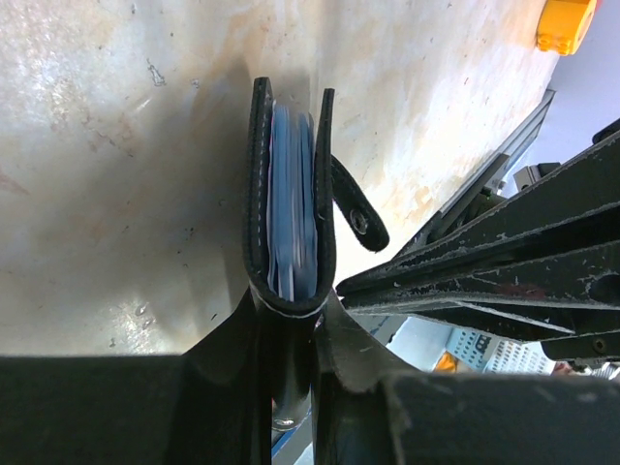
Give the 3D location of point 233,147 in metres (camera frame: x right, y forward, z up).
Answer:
(-0.023, 0.125, 0.025)

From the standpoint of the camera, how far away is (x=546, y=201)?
0.122 metres

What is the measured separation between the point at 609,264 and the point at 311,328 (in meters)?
0.080

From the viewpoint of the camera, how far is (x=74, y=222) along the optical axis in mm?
92

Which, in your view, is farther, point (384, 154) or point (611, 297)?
point (384, 154)

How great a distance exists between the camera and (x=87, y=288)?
0.337ft

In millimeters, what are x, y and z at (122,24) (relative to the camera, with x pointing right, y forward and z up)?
(-38, 83, 42)

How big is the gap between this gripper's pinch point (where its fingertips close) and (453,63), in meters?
0.177

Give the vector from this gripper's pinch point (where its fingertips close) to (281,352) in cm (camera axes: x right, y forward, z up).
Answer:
(0.0, -5.5, -0.8)

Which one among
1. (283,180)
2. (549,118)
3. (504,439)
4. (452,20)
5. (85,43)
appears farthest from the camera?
(549,118)

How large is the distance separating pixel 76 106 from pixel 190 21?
3.3 cm

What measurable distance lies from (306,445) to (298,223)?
0.256 m

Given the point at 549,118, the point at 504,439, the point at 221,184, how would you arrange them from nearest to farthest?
the point at 504,439
the point at 221,184
the point at 549,118

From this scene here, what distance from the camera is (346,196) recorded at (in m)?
0.149

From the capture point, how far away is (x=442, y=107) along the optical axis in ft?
0.861

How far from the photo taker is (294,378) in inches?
4.14

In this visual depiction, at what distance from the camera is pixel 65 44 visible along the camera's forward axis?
76 mm

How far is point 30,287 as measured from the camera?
3.55 inches

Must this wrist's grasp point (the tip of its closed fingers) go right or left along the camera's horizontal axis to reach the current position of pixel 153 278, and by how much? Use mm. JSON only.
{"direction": "left", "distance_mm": 39}

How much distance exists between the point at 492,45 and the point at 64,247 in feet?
0.985

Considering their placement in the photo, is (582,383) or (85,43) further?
(85,43)

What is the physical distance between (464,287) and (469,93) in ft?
0.696

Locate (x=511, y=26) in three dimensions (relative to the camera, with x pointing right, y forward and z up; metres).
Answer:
(0.147, 0.310, 0.150)

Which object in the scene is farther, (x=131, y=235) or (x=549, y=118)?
(x=549, y=118)

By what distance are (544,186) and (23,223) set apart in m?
0.133

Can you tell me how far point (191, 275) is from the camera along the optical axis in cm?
13.4

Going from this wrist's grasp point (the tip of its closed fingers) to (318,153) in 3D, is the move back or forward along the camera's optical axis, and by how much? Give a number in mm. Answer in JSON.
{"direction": "back", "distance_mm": 39}
